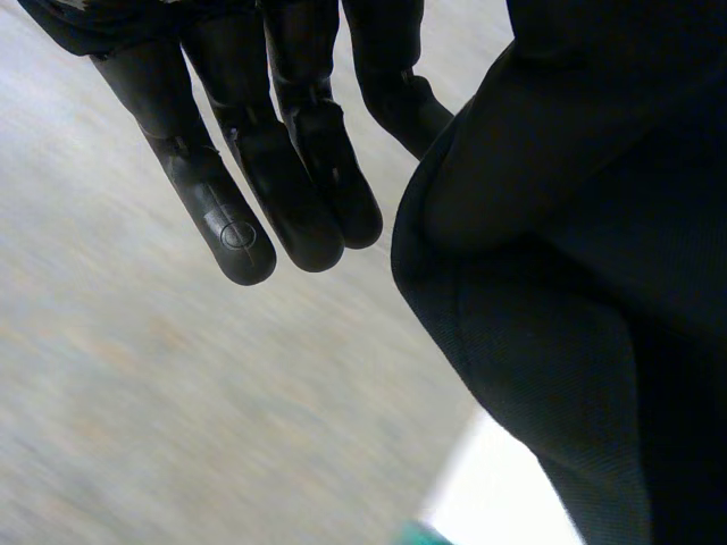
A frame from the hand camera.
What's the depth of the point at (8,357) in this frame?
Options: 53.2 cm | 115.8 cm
53.2 cm
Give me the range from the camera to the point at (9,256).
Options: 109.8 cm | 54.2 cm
54.2 cm
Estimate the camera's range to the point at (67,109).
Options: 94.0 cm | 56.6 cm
56.6 cm
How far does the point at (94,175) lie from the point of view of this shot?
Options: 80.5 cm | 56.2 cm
56.2 cm
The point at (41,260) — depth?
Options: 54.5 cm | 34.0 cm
54.5 cm
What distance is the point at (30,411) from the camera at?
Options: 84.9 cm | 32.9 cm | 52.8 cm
52.8 cm
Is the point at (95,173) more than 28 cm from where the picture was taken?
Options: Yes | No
Yes
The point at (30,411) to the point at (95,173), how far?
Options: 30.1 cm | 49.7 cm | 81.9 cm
30.1 cm
